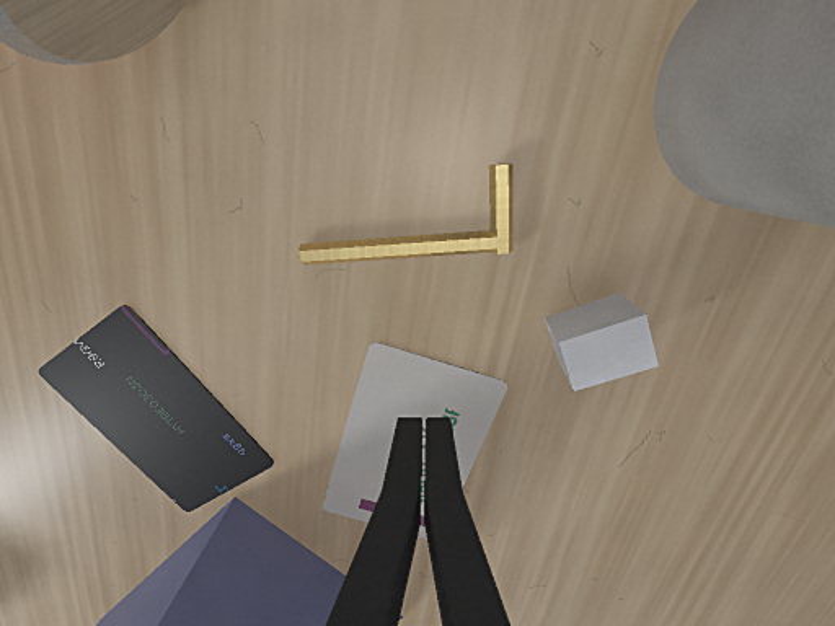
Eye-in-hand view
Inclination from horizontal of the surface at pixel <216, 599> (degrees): 90
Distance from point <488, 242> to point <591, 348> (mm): 45
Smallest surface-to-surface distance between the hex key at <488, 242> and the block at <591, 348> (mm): 28
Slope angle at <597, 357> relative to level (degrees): 0
